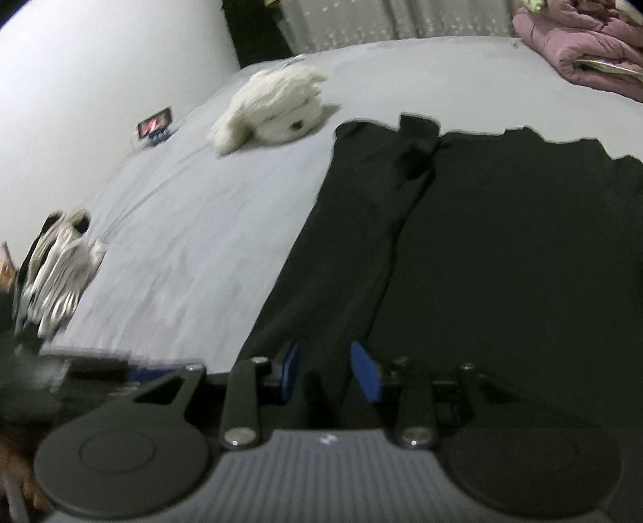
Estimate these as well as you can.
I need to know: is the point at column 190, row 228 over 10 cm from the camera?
yes
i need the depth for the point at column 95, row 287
Roughly 36.7 cm from the viewpoint.
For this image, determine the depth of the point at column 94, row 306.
33.5 cm.
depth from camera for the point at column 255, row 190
37.0 cm, roughly.
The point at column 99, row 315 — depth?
Roughly 31.7 cm from the viewpoint.
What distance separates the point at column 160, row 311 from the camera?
Depth: 27.8 cm.
